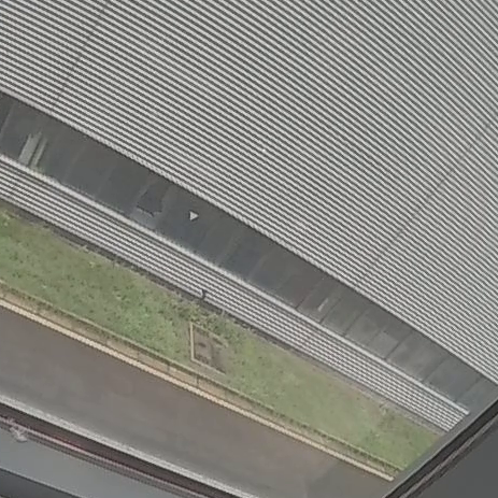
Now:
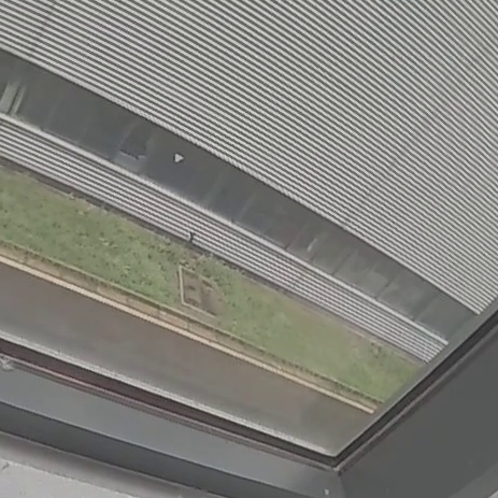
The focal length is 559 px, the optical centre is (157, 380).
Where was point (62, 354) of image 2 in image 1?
[77, 425]
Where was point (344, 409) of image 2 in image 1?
[352, 474]
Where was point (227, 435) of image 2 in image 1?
out of view
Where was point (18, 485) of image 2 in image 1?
out of view
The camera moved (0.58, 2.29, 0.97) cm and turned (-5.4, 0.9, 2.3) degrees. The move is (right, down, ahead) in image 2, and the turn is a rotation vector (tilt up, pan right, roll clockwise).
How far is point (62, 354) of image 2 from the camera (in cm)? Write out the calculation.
Match in image 1: (77, 425)
Lens distortion: small
Corrected for the turn = (77, 425) rotated by (5.4, -0.9, -2.3) degrees = (69, 376)
Disparity in y = 376 - 354 = 22 px
Pixels from centre = 376 - 380 = -4 px
Depth = (focal length * move down - pixels from centre * move ahead) / disparity = (559 * 2.29 - (-4) * 0.97) / 22 = (1280.11 - (-3.88)) / 22 = 1283.99 / 22 = 58.4 cm
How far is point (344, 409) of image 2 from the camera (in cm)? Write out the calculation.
Match in image 1: (352, 474)
Lens distortion: too large to triangulate
Estimated depth ~ 70.8 cm
